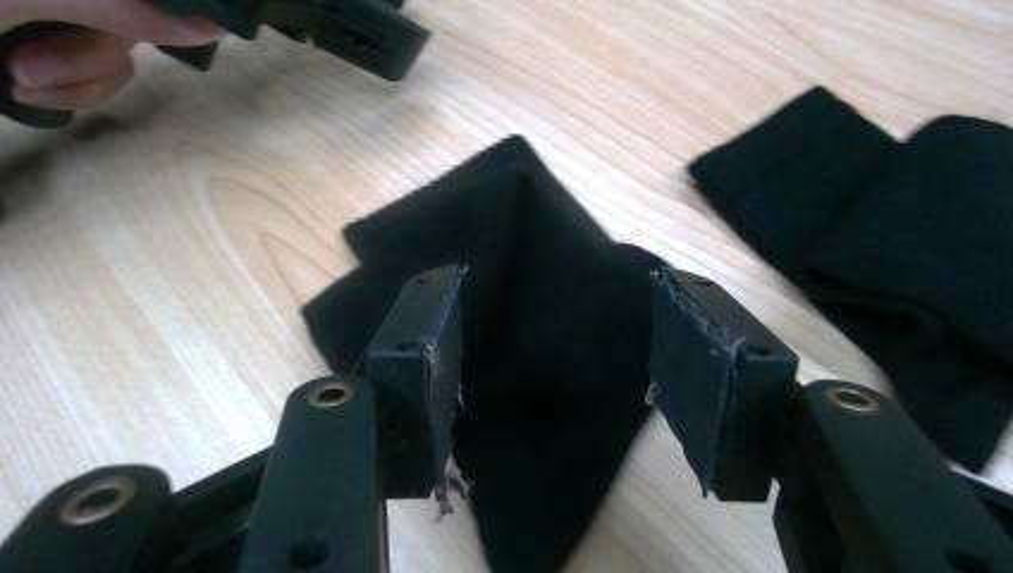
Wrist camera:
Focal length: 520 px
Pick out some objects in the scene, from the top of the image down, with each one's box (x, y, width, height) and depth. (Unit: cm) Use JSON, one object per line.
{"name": "black cloth", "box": [690, 88, 323, 382], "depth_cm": 13.7}
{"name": "black cloth", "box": [303, 138, 359, 435], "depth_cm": 16.1}

